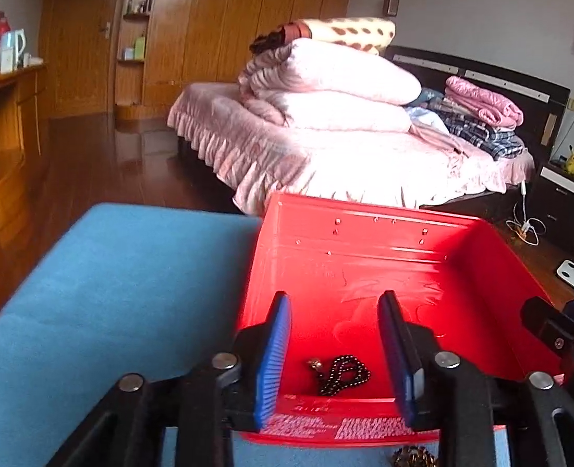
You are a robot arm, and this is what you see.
pixel (498, 112) camera range: 131.4 cm.
the red box at (361, 248) camera range: 35.9 cm.
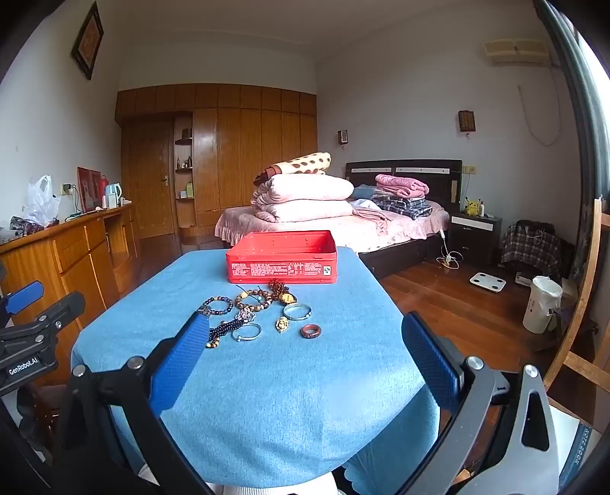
the open red tin at (282, 263) camera range: 50.0 cm.
pixel (463, 249) camera range: 191.1 cm.
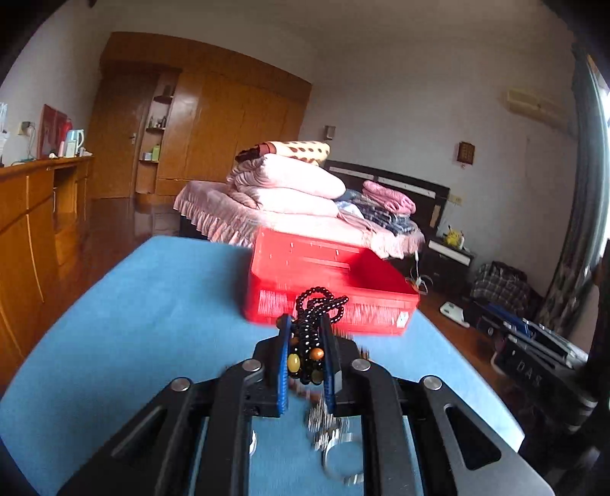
pixel (151, 250) camera range: 40.2 cm.
pixel (392, 87) camera range: 244.8 cm.
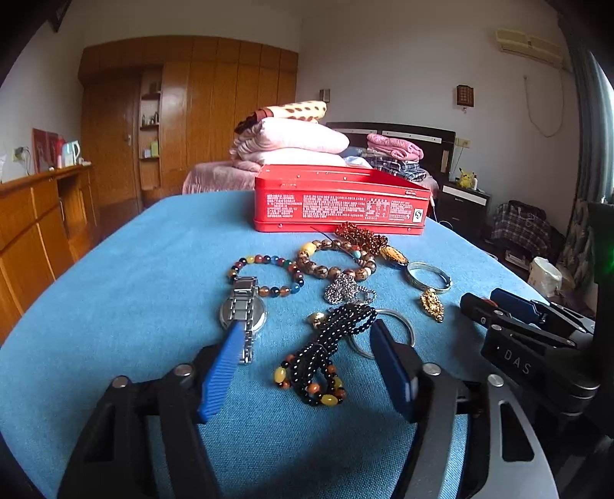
the sparkly brooch at (342, 288) camera range: 17.9 cm.
the steel watch at (244, 311) camera range: 14.2 cm.
